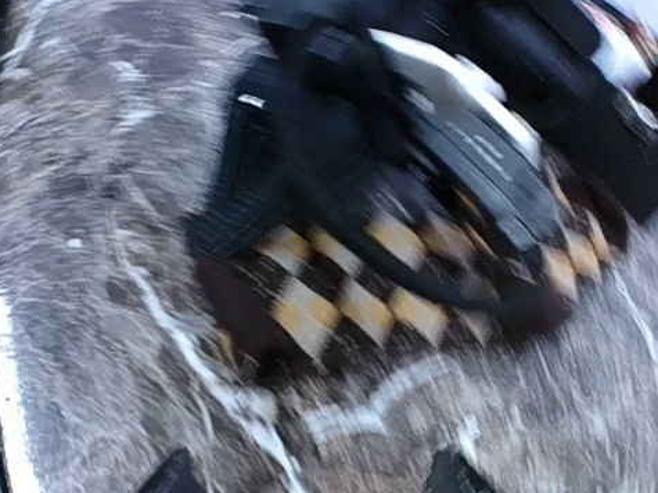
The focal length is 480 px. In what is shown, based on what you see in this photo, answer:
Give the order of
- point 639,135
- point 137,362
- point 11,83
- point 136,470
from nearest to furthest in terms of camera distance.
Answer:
point 136,470 → point 137,362 → point 11,83 → point 639,135

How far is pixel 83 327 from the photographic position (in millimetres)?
164

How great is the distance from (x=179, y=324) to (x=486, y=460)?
0.14m

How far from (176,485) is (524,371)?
17.7 centimetres

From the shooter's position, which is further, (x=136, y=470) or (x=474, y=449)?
(x=474, y=449)

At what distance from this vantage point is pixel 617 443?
0.637ft

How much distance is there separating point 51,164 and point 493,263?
227 mm

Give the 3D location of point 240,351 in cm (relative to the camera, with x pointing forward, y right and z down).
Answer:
(17.7, -3.4, 4.0)

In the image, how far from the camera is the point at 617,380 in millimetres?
219

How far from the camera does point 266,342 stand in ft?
0.57

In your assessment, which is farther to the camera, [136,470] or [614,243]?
[614,243]

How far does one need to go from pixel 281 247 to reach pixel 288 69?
0.07m

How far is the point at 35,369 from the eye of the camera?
0.15m

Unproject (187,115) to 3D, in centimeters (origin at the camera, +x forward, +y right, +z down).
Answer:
(25.2, -7.9, -7.3)

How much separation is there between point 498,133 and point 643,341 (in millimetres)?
193

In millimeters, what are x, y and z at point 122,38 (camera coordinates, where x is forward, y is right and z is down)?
(285, -142, -144)

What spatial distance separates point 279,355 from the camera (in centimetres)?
17.8

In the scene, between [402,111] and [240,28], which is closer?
[402,111]

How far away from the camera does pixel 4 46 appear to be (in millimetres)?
250

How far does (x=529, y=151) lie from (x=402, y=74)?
5.9 cm

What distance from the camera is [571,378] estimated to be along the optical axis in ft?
0.69

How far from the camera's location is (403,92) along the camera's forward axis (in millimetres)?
172

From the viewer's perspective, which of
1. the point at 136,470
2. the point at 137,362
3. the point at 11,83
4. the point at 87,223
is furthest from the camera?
the point at 11,83
